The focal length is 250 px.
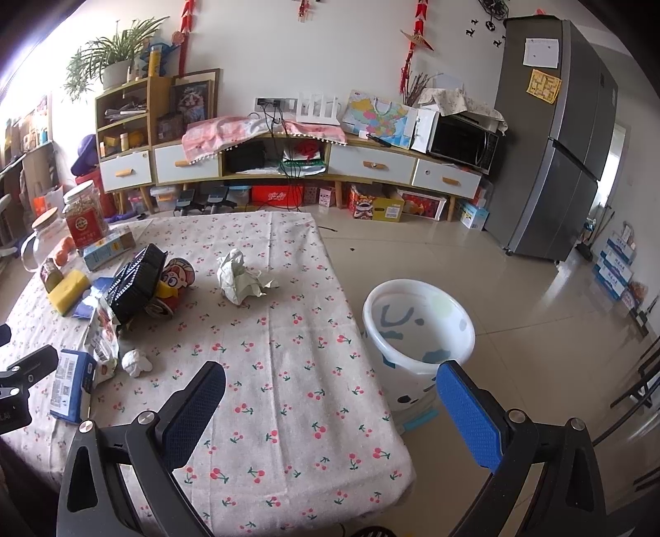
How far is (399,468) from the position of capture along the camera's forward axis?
0.662 feet

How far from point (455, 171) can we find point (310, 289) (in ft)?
4.390

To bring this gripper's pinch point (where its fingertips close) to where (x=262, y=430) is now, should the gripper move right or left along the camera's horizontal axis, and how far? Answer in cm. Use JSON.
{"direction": "left", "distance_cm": 6.9}

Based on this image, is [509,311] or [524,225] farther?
[524,225]

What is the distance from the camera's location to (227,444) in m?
0.197

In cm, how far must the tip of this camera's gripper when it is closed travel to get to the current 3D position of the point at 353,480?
15.1

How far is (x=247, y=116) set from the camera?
1130 millimetres

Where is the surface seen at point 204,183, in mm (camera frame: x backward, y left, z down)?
(-1153, 678, -576)

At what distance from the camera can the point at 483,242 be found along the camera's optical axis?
4.606 ft

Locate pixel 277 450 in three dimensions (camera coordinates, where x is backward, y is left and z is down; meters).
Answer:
(-0.202, 0.051, 0.150)

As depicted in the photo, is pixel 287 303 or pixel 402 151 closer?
pixel 287 303

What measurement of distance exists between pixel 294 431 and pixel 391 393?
221 millimetres

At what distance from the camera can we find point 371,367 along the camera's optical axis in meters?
0.299

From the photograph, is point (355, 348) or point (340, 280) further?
point (340, 280)

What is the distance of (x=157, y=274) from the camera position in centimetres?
27.2

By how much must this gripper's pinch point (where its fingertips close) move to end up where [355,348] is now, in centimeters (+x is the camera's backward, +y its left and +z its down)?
(-18.4, -2.9, 3.6)

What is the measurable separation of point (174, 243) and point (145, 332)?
226 millimetres

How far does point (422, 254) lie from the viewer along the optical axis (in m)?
1.145

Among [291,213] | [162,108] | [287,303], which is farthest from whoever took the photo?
[162,108]

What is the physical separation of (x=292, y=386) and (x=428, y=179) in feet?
4.586

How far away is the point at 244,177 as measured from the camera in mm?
1146

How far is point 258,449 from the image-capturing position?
199mm

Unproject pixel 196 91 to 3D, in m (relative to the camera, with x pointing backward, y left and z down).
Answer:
(-0.945, 0.759, -1.115)

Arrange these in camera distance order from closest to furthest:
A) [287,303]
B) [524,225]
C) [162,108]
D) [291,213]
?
1. [287,303]
2. [291,213]
3. [162,108]
4. [524,225]

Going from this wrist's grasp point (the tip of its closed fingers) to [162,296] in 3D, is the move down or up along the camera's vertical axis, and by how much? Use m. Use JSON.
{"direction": "up", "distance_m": 0.029}

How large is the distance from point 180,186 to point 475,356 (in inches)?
61.33

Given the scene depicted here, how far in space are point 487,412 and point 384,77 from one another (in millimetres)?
1633
